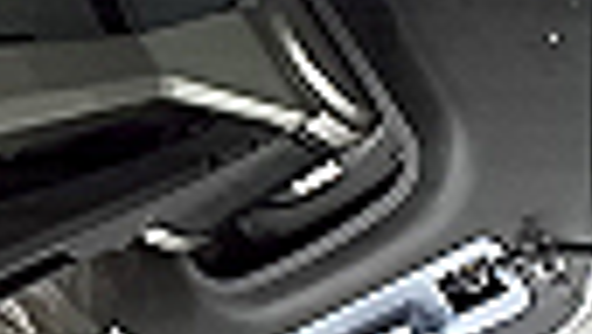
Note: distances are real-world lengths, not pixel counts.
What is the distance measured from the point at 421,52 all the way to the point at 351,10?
5.8 centimetres

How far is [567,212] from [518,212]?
3.0 cm

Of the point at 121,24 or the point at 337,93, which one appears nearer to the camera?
the point at 337,93

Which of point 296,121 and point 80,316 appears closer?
point 296,121

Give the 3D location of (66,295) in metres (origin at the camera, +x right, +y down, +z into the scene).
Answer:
(-0.154, 0.087, 0.455)

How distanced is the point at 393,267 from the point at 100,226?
23.3cm

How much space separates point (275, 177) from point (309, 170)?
2.3cm

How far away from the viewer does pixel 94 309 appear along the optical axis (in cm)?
47.1

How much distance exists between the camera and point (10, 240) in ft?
0.722

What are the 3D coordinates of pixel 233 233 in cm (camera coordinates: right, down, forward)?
(-4.8, 5.2, 51.3)

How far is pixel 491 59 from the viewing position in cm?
39.0

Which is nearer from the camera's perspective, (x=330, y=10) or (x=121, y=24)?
(x=330, y=10)

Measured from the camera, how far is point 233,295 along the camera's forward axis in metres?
0.502

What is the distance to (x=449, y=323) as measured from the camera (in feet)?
1.378

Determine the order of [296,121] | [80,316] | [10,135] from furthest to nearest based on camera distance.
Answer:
[80,316], [296,121], [10,135]

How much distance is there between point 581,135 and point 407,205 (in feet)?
0.388

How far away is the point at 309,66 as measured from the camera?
0.371 m

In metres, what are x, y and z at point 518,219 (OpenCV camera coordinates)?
(0.144, 0.034, 0.396)

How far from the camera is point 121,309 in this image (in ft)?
1.869

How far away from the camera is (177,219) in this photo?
1.379 ft

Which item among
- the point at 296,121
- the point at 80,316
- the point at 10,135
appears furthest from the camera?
the point at 80,316

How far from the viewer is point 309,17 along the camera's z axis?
40.6cm

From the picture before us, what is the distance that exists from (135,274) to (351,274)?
0.201 meters
